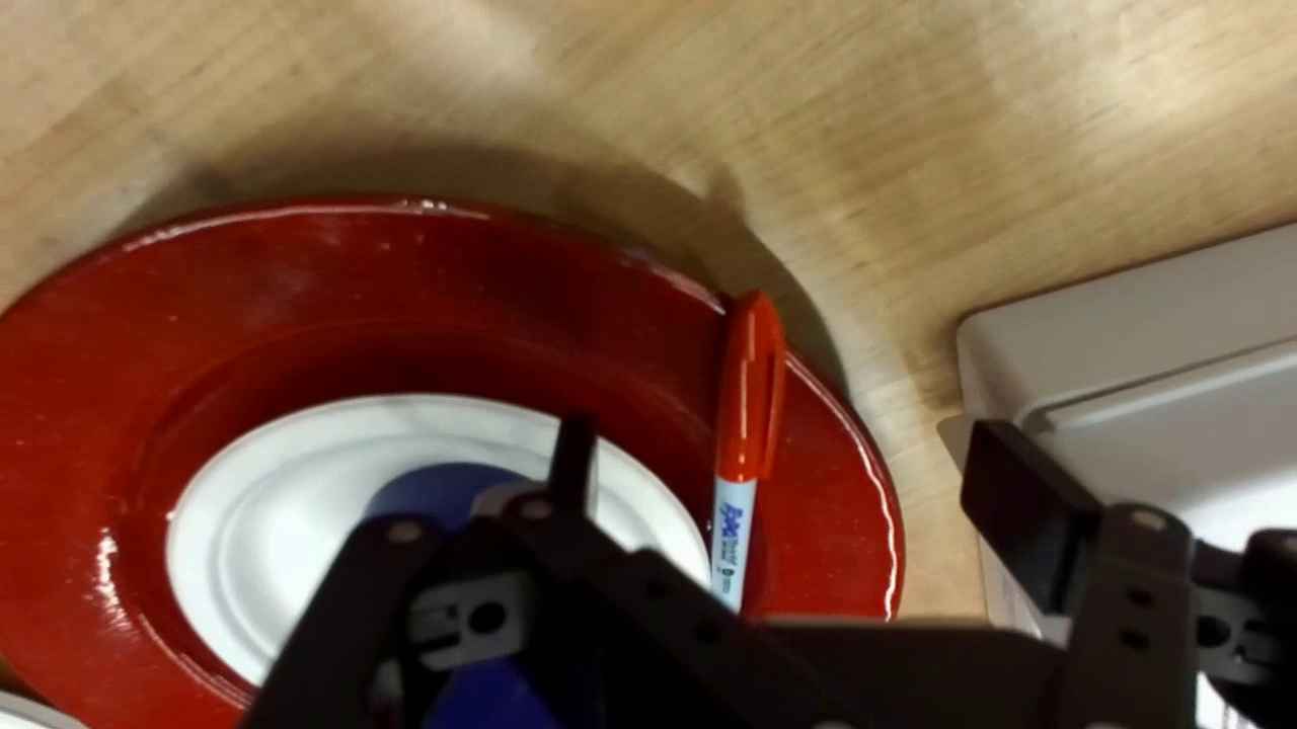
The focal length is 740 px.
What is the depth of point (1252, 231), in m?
0.175
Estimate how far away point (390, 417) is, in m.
0.178
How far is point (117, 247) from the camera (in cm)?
14.4
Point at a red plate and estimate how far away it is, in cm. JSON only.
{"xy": [304, 272], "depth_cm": 15.2}
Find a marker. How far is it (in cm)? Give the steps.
Pixel: (742, 447)
Opposite edges: (716, 448), (773, 454)
Size in the image = √((773 − 716)² + (454 − 448)²) = 57 px
Physical size ≈ 1.4 cm
Distance from the camera = focal length × physical size ÷ size in the image = 740 × 1.4 ÷ 57 = 18.2 cm
